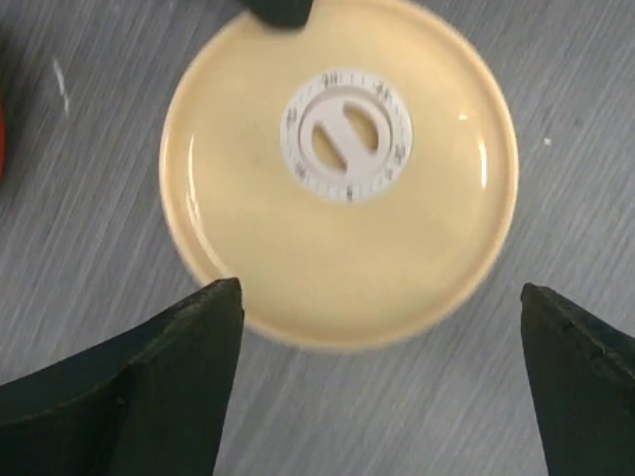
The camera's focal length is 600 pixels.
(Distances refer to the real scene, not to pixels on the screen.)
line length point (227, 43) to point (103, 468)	14.2 centimetres.
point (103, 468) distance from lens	8.4 centimetres.
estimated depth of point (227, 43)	19.3 centimetres.
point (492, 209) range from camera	18.6 centimetres.
